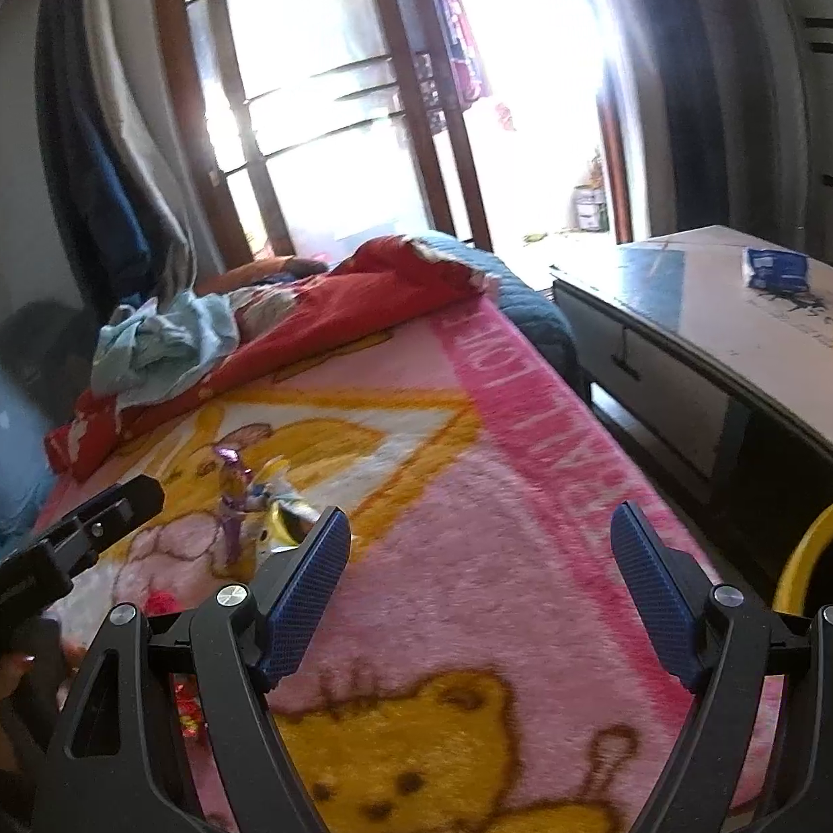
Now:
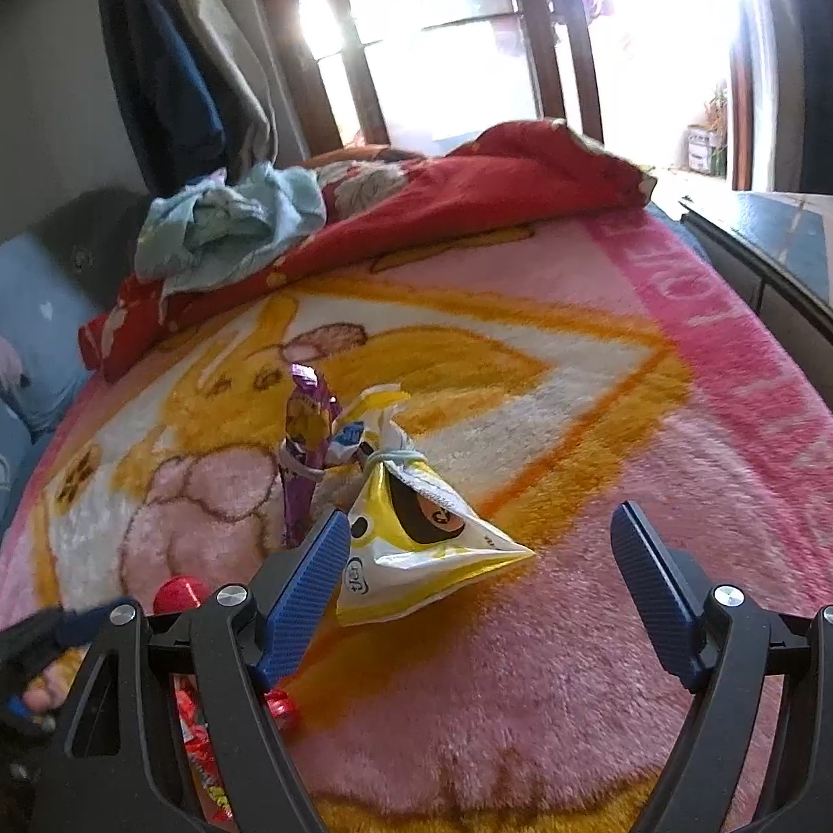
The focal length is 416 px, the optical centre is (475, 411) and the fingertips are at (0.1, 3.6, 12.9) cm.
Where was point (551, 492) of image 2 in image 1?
[379, 509]
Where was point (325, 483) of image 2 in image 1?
[247, 521]
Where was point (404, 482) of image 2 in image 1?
[290, 512]
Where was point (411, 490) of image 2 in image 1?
[295, 516]
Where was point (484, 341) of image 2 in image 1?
[346, 424]
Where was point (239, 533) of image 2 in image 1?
[197, 565]
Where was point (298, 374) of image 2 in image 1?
[224, 454]
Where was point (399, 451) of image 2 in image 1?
[286, 494]
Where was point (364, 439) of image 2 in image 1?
[266, 490]
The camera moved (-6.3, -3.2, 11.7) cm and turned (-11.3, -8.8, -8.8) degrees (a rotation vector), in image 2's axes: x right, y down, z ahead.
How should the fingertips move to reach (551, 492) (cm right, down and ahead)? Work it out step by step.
Match in image 1: (379, 509)
Lens distortion: too large to triangulate
Depth by eye ≈ 18.3 cm
Right of the camera = (x - centre x) × depth / focal length = (551 - 475) × 18.3 / 416 = 3.3 cm
Down from the camera = (y - centre y) × depth / focal length = (492 - 411) × 18.3 / 416 = 3.6 cm
Offset = (right, down, depth) - fingertips = (3.3, 3.6, 18.3) - (0.1, 3.6, 12.9) = (3.2, 0.0, 5.4) cm
Between the fingers? no
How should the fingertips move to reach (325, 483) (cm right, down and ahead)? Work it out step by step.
Match in image 1: (247, 521)
Lens distortion: too large to triangulate
Depth by eye ≈ 18.9 cm
Right of the camera ≈ -7.3 cm
Down from the camera ≈ 3.5 cm
Offset = (right, down, depth) - fingertips = (-7.3, 3.5, 18.9) - (0.1, 3.6, 12.9) = (-7.4, -0.1, 6.0) cm
Between the fingers? no
